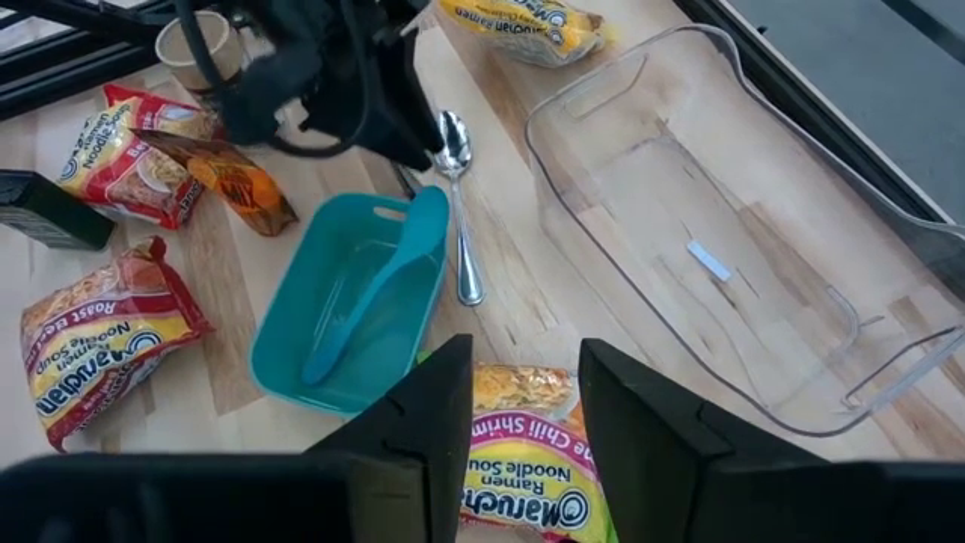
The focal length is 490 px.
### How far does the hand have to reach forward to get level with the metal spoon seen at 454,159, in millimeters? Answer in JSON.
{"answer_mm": 347}

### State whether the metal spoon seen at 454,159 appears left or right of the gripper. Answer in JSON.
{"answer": "left"}

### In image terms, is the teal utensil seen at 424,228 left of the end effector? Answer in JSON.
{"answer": true}

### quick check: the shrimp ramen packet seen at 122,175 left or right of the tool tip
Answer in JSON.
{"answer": "left"}

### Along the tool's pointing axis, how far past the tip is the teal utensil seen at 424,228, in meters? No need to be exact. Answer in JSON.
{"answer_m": 0.24}

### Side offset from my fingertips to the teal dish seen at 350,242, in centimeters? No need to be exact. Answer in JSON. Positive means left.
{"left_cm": 12}

